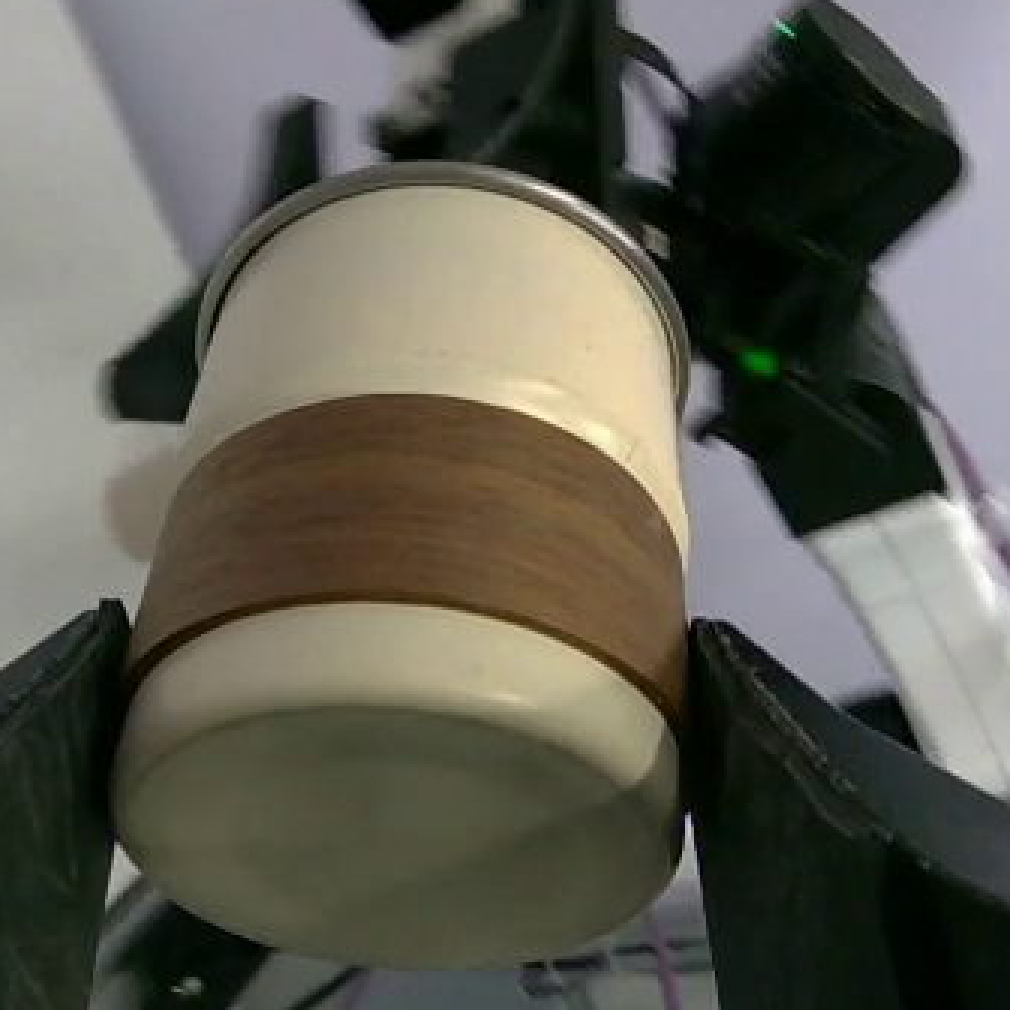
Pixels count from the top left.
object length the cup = 4in
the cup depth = 4in
